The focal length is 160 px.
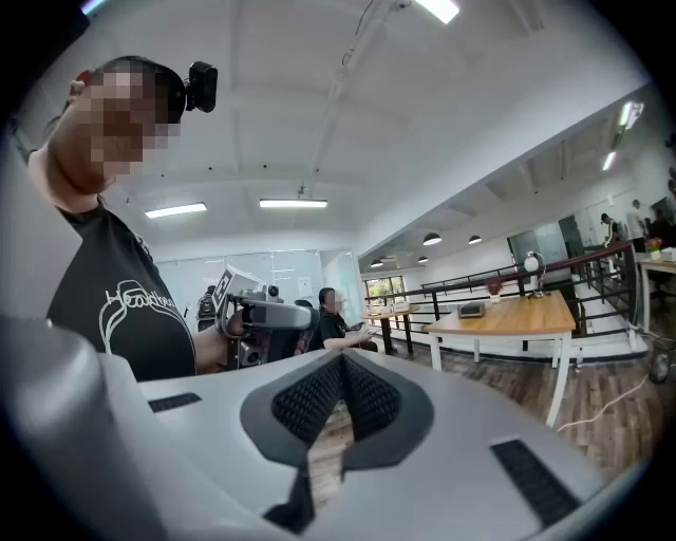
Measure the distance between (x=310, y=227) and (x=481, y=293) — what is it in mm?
7925

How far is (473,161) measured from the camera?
150.9cm

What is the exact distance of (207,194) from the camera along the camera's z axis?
2.788 m

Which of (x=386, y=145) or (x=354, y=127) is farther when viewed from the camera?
(x=386, y=145)

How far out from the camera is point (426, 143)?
2.108m

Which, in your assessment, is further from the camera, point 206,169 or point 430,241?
point 430,241

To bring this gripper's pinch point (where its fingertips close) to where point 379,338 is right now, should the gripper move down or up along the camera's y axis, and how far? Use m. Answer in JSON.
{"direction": "down", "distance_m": 1.591}

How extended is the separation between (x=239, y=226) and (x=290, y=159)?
2084 mm

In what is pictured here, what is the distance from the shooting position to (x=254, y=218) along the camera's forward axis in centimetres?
374.4

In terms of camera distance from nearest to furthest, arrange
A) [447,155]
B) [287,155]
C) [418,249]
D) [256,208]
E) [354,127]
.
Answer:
[447,155]
[354,127]
[287,155]
[256,208]
[418,249]

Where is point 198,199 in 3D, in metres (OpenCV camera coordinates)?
(-3.272, -1.648, 2.788)

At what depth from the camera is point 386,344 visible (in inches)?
93.89

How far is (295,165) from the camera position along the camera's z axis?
9.569ft

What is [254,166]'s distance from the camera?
2656mm

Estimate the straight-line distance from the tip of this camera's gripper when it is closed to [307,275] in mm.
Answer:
3897

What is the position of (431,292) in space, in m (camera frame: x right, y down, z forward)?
(1.543, 0.366, 2.468)

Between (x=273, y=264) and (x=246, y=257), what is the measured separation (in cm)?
66.5

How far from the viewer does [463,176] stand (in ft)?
5.593

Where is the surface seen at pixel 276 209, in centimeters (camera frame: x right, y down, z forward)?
(-166.3, -158.9, 387.1)

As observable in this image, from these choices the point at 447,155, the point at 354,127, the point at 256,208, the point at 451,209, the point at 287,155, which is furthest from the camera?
the point at 451,209

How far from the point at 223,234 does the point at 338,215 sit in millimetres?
3187

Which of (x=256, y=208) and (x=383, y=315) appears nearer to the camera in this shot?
(x=383, y=315)

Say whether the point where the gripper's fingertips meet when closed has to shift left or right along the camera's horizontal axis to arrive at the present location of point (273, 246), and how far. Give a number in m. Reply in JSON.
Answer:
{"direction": "left", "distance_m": 1.653}

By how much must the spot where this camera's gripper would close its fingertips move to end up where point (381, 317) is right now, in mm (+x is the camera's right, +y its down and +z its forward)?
(614, 628, 2114)

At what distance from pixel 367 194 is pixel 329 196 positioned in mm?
990

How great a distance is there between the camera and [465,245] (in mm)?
6506

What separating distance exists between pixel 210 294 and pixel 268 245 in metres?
1.932
